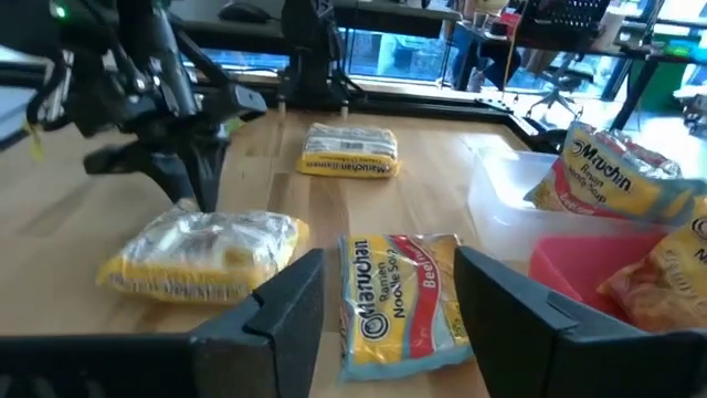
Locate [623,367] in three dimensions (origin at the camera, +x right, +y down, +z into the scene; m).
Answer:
(0.034, 0.022, 0.046)

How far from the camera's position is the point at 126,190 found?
14.99 inches

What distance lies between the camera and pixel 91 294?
0.270 metres

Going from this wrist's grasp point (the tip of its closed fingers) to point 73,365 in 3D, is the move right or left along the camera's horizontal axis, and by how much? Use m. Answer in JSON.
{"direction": "left", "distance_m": 0.039}

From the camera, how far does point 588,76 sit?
330.1cm

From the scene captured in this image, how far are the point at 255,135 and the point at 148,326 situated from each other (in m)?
0.327

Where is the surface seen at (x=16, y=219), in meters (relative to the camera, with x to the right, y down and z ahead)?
(-0.316, 0.019, 0.325)

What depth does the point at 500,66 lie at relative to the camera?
240.8 centimetres

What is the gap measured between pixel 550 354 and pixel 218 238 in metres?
0.269

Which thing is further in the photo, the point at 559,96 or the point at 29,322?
the point at 559,96

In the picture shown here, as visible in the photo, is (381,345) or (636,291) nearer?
(381,345)

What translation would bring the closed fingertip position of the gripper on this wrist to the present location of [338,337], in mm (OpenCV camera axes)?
(-27, 84, 157)

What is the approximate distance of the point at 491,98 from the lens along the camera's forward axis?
736 mm

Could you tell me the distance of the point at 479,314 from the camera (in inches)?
3.43

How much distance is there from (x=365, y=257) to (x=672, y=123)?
4530 millimetres

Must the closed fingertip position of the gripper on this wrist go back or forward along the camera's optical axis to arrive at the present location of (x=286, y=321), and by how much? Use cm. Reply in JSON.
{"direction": "back", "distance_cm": 4.5}

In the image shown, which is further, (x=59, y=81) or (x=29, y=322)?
(x=59, y=81)

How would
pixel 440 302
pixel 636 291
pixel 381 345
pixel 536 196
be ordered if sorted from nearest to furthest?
1. pixel 381 345
2. pixel 440 302
3. pixel 636 291
4. pixel 536 196

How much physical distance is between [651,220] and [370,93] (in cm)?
49.2

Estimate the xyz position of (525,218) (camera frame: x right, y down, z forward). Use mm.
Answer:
(148, 17, 322)

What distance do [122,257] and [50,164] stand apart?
238mm

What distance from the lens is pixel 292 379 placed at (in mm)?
71

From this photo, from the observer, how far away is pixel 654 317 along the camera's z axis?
0.277m

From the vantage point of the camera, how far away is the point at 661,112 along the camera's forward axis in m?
3.597

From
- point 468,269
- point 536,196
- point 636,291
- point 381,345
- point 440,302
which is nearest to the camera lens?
point 468,269

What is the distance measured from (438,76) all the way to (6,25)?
353.8cm

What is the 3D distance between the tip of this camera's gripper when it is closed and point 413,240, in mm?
210
